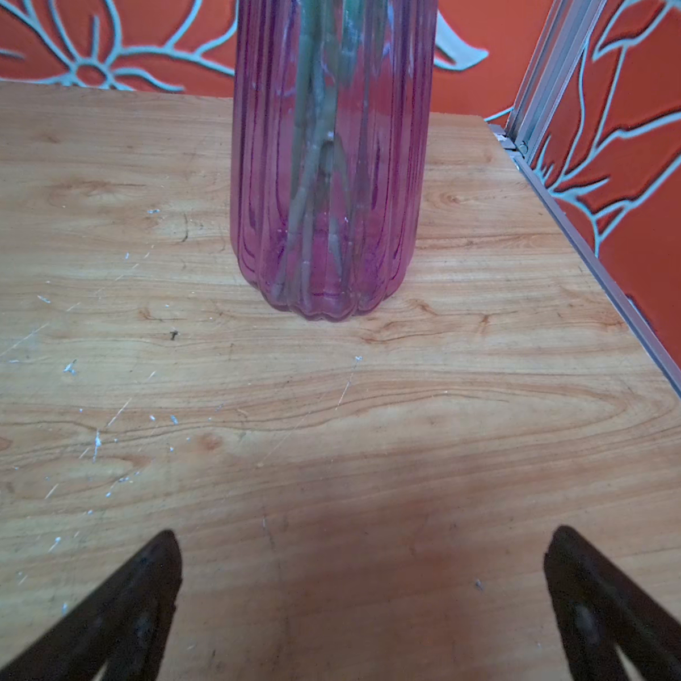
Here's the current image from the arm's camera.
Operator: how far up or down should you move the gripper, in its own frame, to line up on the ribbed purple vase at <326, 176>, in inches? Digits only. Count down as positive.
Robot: -3
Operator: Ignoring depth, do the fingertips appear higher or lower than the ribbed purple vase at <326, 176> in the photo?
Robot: lower
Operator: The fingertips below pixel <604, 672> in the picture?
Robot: no
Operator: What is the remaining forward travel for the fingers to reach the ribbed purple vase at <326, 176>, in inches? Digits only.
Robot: 4
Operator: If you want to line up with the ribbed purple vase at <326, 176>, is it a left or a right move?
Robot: left
